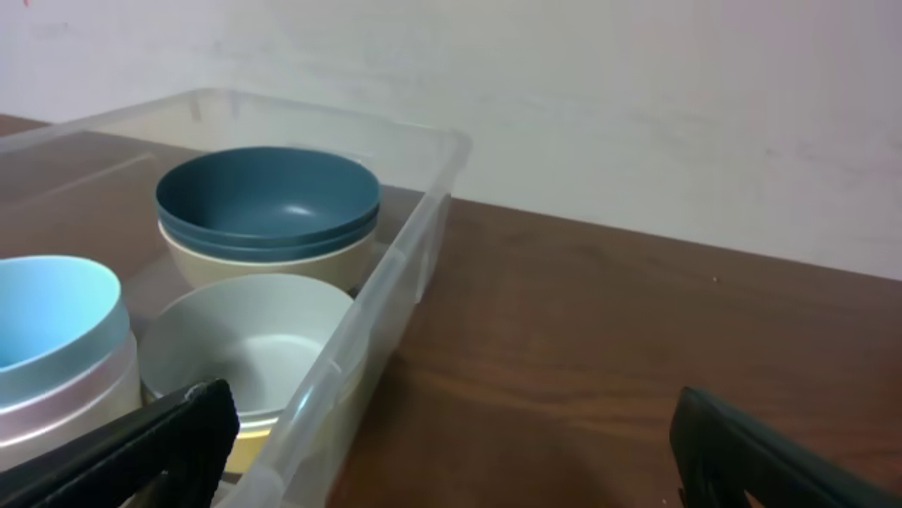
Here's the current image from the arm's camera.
Operator: Is the white bowl at (336, 267) left or right of the robot hand?
Robot: left
Operator: How far must I translate sideways so my jaws align with the blue cup at (64, 315)? Use cm. Roughly is fine.
Robot: left: 18 cm
Operator: Question for the scene: gripper goes 20 cm ahead in its facing direction — is the blue cup at (64, 315) still beyond it?
Robot: no
